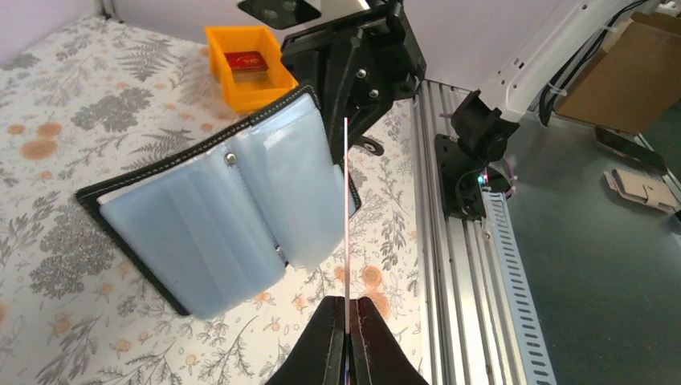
* **camera-to-point <428, 323> distance (cm):** 42.8
* **point <657, 185> z distance from camera (cm):** 69.6
* **point <214, 309> observed depth (cm):** 20.5
* **distance between point <428, 323> and point <589, 103> (cm):** 71.9
* **line length point <214, 309> to point <9, 154> (cm):** 45.8
* **distance from point <185, 124> to point <657, 185> (cm):** 90.8
* **more remote of point <589, 103> and point <185, 124>:** point <589, 103>
